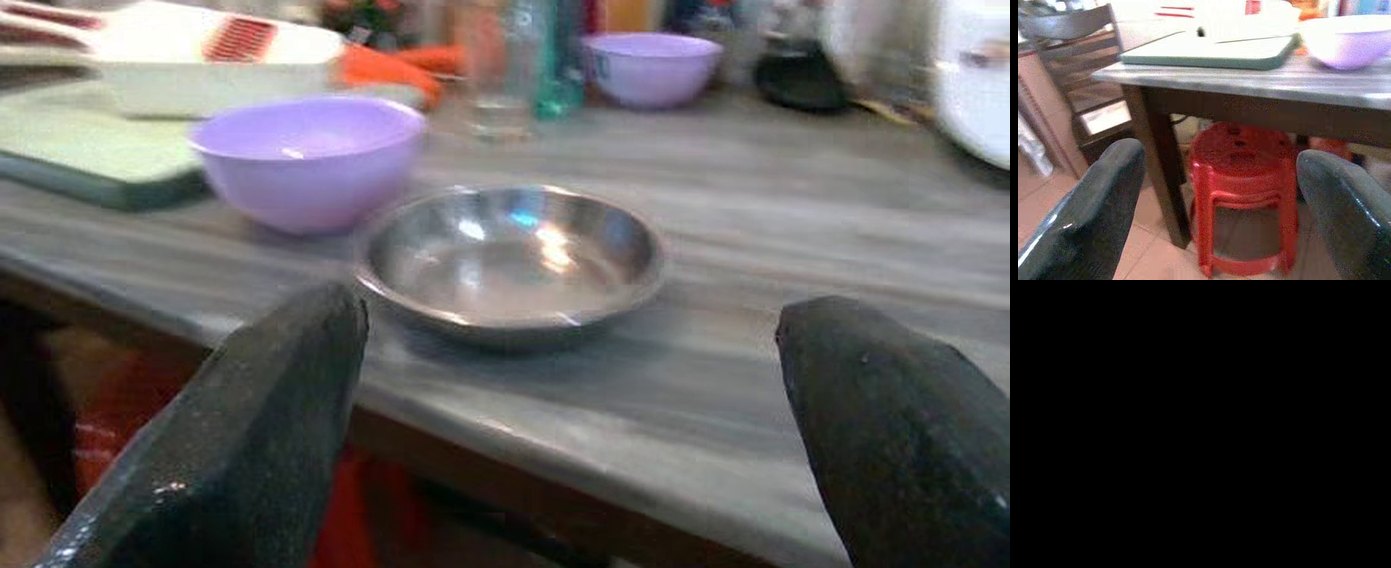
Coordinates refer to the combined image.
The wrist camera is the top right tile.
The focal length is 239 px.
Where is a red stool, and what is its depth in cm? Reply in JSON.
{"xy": [1242, 175], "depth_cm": 59.8}
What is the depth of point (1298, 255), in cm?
87.2
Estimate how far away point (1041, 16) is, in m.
0.98
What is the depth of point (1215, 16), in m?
0.53
